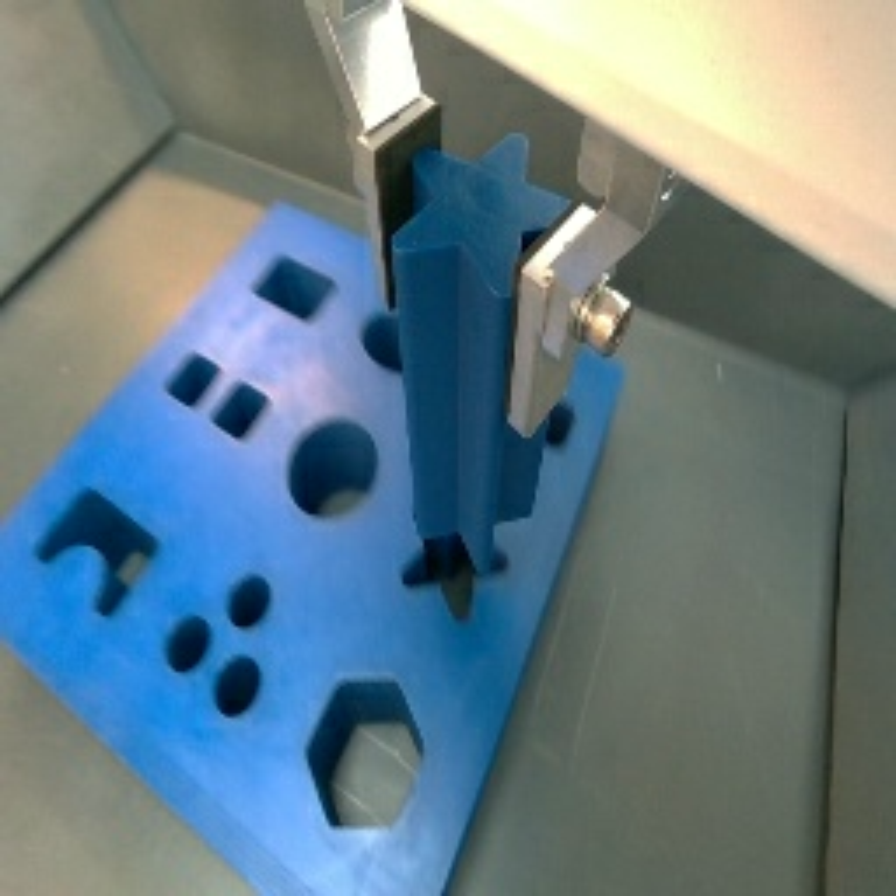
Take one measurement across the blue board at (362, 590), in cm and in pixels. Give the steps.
Actual size ≈ 22.2 cm
Edges: (75, 445), (519, 670)
Size in the image = √((519 - 75)² + (670 - 445)²) = 498 px
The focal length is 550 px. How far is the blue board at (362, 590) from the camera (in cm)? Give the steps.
Distance = focal length × actual size / size in the image = 550 × 22.2 / 498 = 24.5 cm
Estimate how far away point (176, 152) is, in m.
0.450
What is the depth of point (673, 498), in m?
0.299
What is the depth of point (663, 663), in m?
0.260
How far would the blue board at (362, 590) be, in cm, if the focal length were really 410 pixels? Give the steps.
Distance = focal length × actual size / size in the image = 410 × 22.2 / 498 = 18.3 cm
